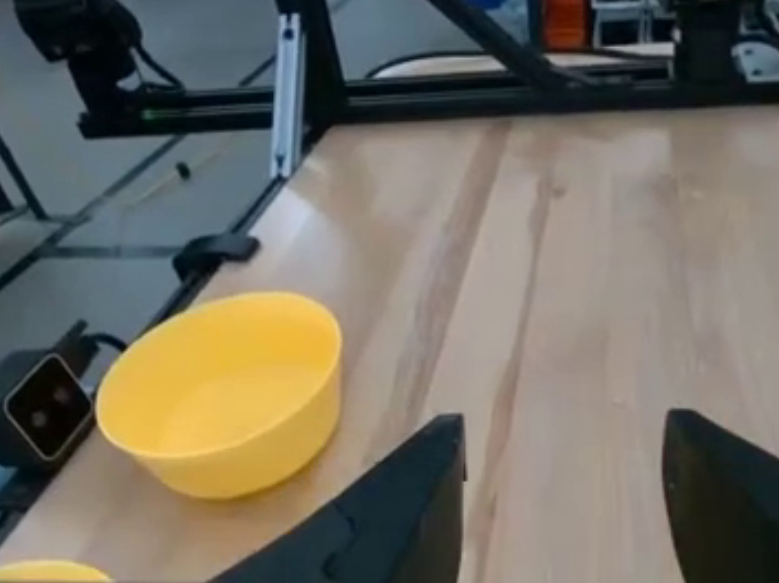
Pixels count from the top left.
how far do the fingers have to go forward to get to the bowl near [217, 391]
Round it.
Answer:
Roughly 26 centimeters.
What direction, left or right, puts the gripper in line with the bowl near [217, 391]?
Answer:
Left.
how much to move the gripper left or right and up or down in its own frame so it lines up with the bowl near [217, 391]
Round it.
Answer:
Left by 16 centimeters and down by 12 centimeters.
